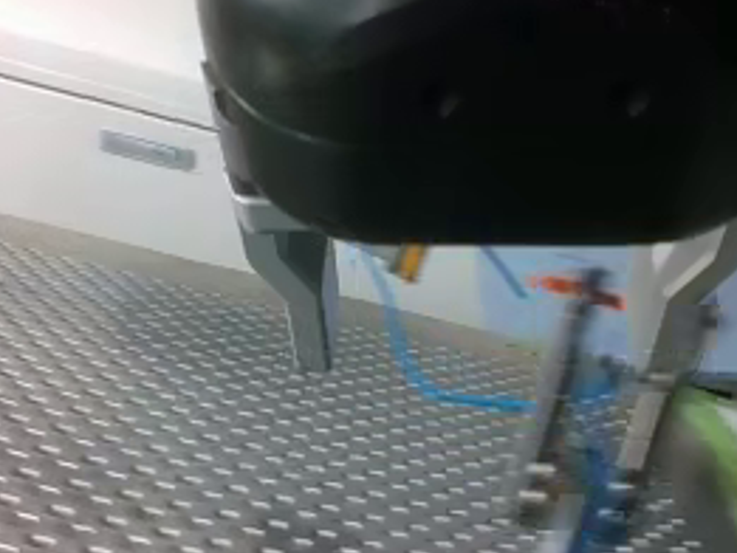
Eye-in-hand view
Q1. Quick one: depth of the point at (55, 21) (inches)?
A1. 43.5

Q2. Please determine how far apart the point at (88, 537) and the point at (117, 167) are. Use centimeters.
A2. 85.0

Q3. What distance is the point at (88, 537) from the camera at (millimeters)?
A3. 319

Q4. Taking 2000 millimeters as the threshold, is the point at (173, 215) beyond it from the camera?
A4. Nope

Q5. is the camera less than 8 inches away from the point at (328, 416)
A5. Nope

